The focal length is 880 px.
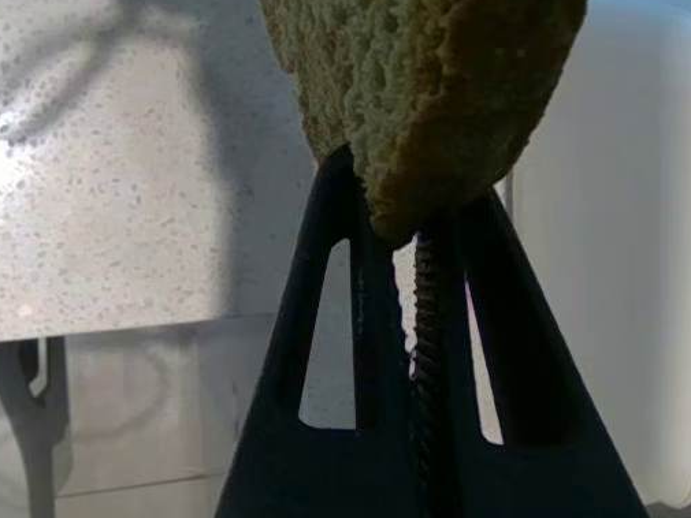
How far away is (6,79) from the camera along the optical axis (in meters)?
0.403

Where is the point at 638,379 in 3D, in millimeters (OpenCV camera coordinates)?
(127, 52, 395)

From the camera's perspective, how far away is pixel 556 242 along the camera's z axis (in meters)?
0.445

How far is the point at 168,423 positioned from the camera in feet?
4.258

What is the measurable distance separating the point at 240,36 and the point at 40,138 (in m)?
0.107

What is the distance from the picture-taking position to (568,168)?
42.3 cm

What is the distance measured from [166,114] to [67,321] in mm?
116

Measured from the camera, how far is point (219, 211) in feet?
1.486

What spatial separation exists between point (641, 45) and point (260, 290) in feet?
0.736

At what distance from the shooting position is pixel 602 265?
0.409 metres

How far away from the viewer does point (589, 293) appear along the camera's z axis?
42.2 cm

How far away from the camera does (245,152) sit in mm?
447

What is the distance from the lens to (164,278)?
0.456 m

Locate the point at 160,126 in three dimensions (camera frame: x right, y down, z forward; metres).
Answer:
(-0.090, -0.065, 0.431)

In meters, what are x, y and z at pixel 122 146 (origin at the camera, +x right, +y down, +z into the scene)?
(-0.108, -0.055, 0.428)

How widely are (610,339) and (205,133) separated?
21.5 centimetres
